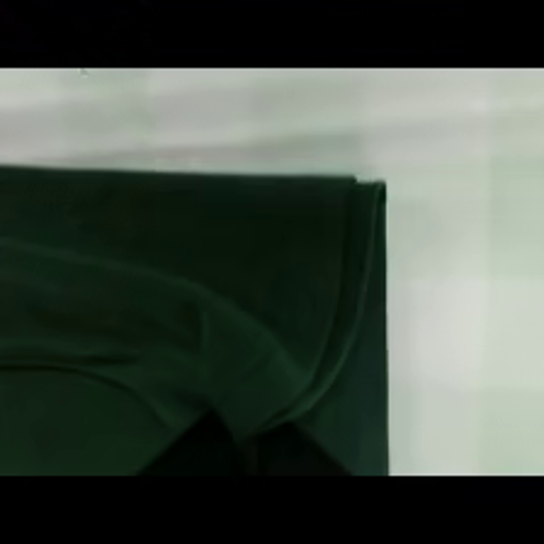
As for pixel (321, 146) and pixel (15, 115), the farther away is pixel (15, 115).
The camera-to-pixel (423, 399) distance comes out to 8.3 inches.
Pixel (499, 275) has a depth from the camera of 7.6 inches.
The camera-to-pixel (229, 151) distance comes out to 8.4 inches.
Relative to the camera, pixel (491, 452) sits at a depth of 8.2 inches.
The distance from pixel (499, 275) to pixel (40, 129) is 7.5 inches.
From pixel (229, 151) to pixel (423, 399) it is 4.7 inches.
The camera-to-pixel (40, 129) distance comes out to 9.3 inches.
